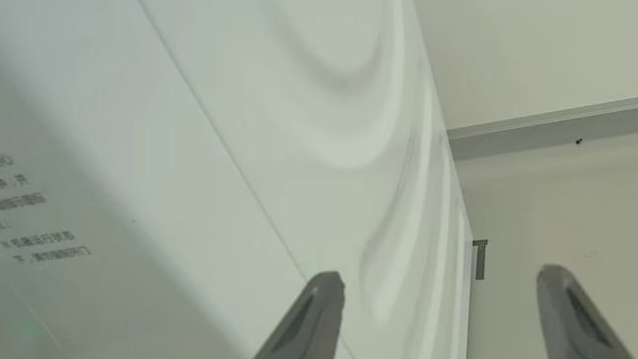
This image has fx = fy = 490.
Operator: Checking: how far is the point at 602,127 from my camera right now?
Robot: 31.8 inches
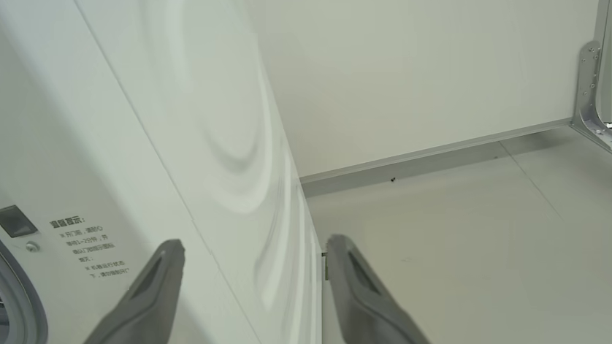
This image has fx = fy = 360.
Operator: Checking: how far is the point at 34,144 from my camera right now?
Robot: 6.5 inches
